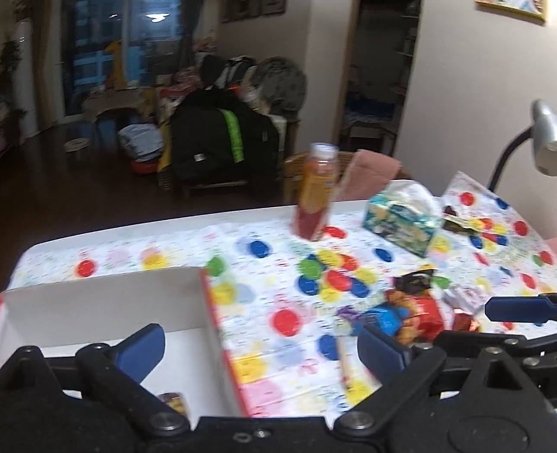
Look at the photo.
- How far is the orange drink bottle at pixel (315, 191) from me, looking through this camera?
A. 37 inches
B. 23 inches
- B.
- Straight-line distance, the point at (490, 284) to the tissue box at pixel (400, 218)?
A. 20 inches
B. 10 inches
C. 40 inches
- B.
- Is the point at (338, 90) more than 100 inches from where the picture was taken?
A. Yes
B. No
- B.
